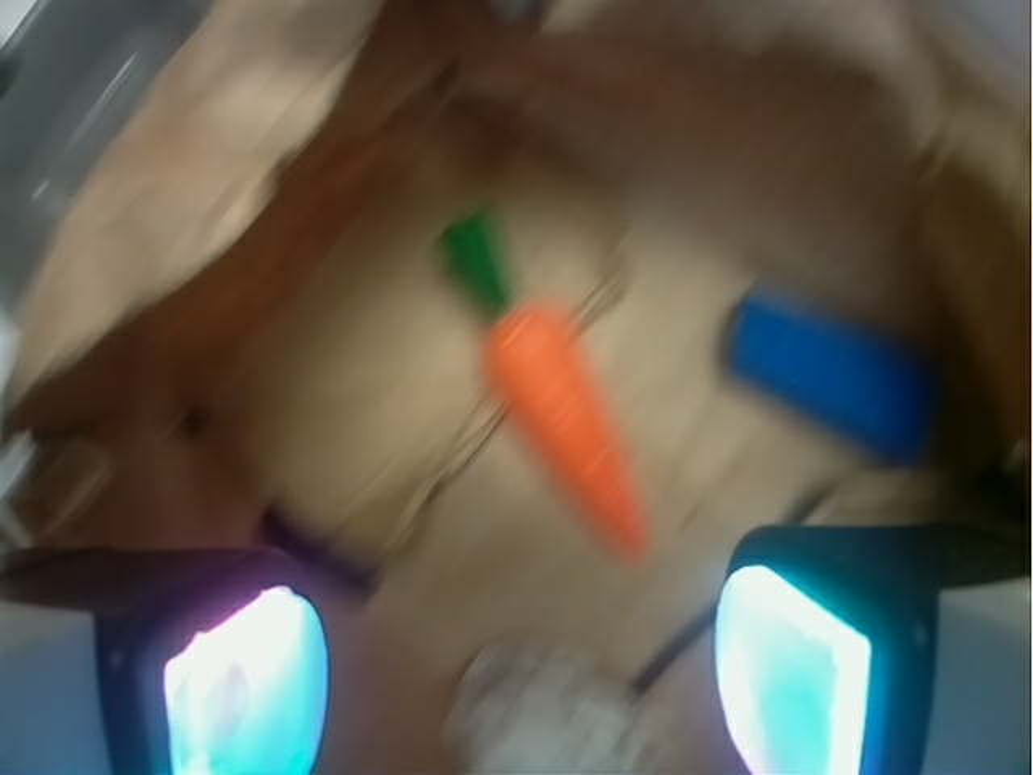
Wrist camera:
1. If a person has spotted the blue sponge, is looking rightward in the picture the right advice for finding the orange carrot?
no
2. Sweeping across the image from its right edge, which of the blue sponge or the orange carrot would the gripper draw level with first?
the blue sponge
